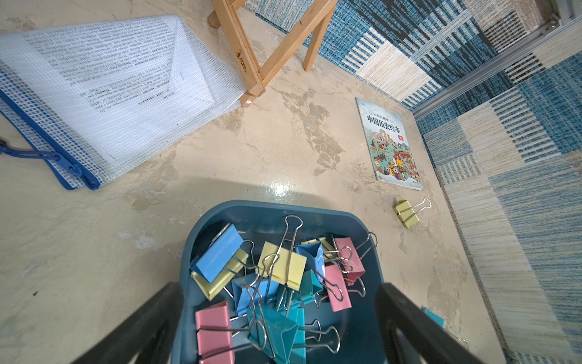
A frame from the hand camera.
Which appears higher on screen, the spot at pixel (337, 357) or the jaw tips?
The jaw tips are higher in the frame.
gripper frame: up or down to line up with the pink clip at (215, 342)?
Go down.
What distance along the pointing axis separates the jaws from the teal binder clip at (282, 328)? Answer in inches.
Roughly 1.8 in ahead of the tips.
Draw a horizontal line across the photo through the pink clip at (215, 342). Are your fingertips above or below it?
The fingertips appear above the pink clip at (215, 342) in the photo.
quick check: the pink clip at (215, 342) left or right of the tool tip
Left, judging by the image.
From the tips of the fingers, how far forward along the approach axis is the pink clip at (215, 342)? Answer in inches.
That'd be 1.5 in.
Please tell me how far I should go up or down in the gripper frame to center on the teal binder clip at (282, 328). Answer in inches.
Shift 4.5 in down.
